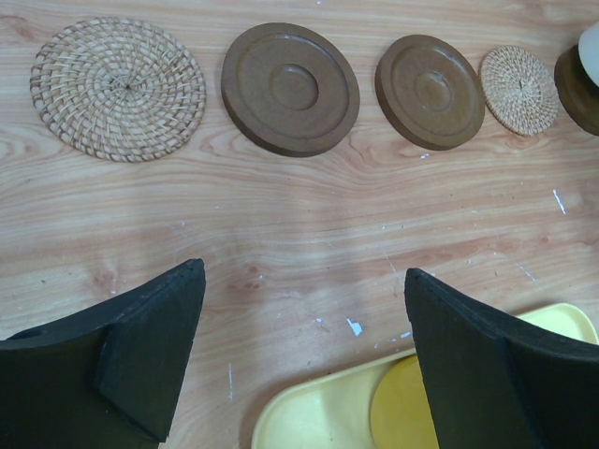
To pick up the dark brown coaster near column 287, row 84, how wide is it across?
10.9 cm, roughly.
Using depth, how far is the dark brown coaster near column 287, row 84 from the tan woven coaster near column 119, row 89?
Straight line: 11.9 cm.
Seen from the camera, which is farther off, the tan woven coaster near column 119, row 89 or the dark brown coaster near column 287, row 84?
Probably the dark brown coaster.
